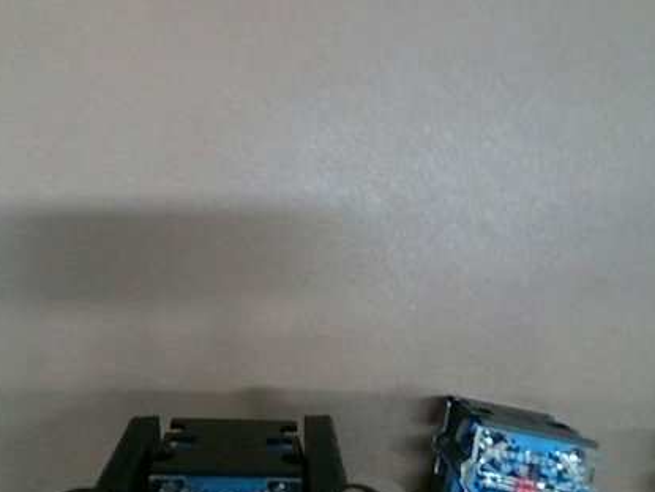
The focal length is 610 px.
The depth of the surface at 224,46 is 18.0 cm.
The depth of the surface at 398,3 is 18.3 cm.
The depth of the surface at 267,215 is 18.2 cm.
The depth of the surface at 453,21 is 18.5 cm.
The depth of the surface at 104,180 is 17.8 cm.
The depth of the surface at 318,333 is 18.5 cm.
